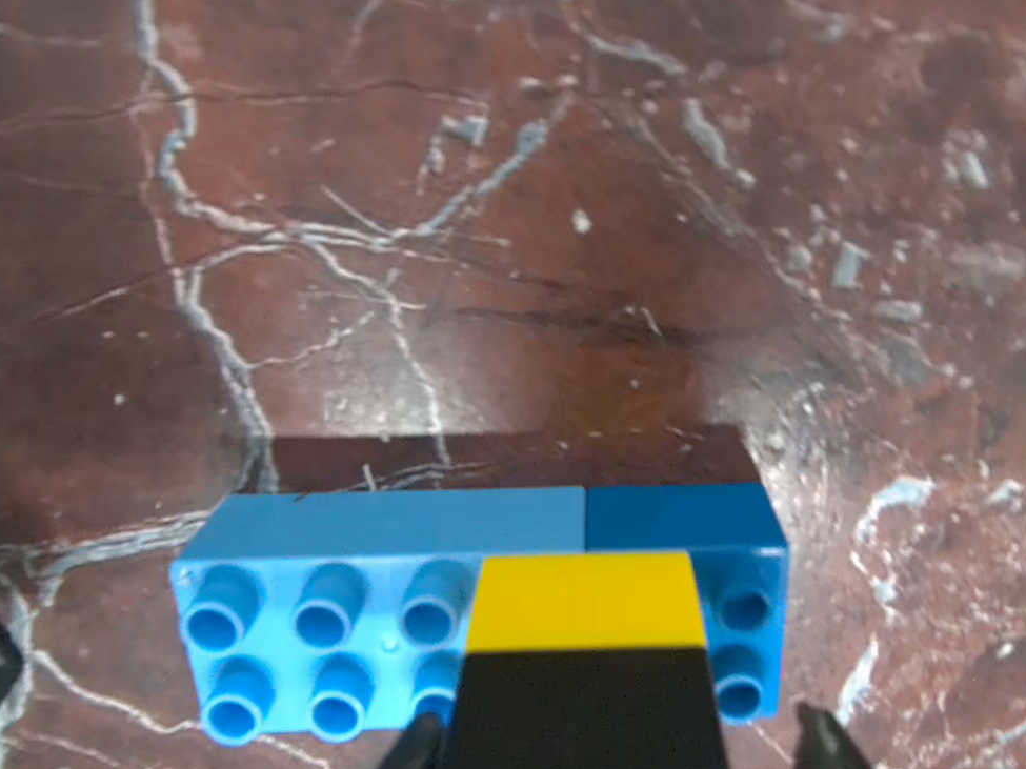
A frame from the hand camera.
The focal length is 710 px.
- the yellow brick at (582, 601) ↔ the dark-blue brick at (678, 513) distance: 0.032 meters.
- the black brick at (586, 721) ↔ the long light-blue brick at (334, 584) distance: 0.051 meters.
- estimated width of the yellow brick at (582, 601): 0.013 meters.
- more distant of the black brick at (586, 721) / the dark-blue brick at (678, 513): The dark-blue brick.
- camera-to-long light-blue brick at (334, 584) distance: 0.107 meters.
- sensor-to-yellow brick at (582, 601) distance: 0.089 meters.
